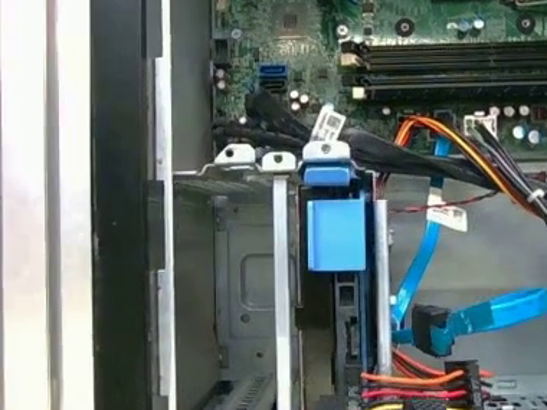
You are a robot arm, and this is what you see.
Which lies at the greater depth: the surface at (364, 202) or the surface at (56, 115)?
surface at (56, 115)

How far from the surface at (327, 255) is the surface at (305, 215) in cm? Just the number.
1.7

Range to the surface at (327, 255) in cm? Just the number.
21.0

Measure the surface at (56, 115) to the surface at (45, 343), straight line. In cm, please. Just the number.
15.1

